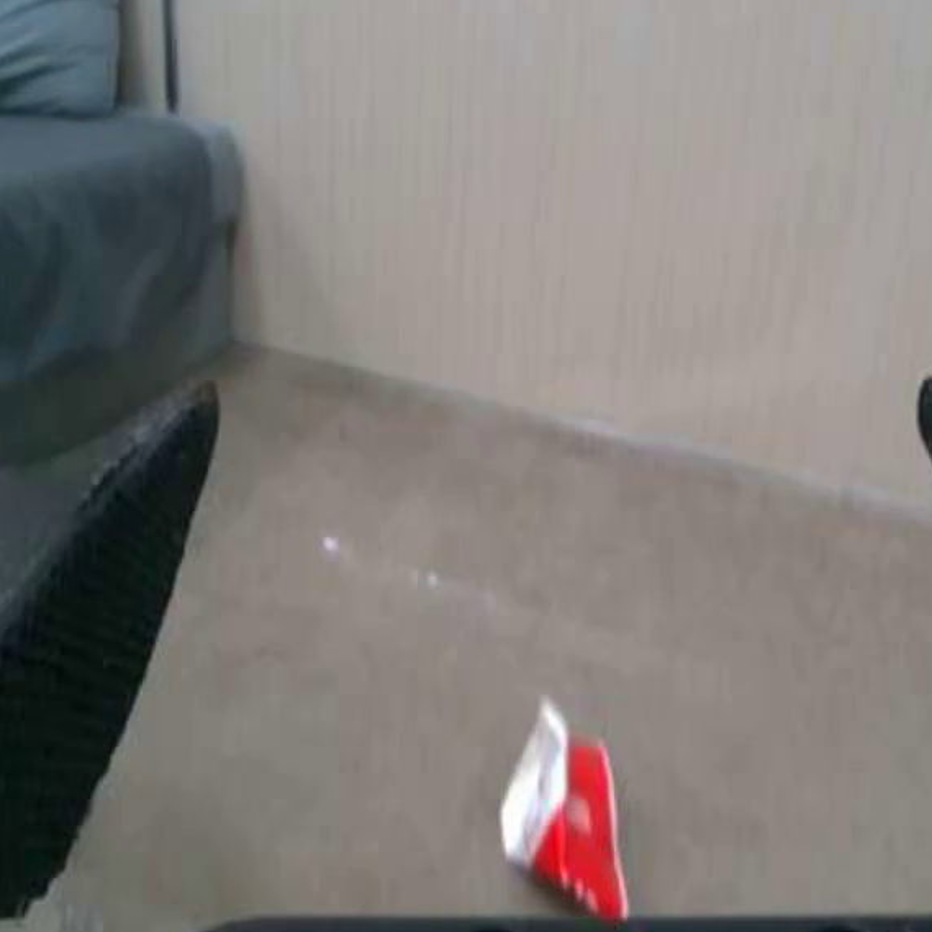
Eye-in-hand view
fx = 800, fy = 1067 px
The estimated width of the red-and-white carton is 9.6 cm.
Seen from the camera, the red-and-white carton lies at a depth of 63.2 cm.
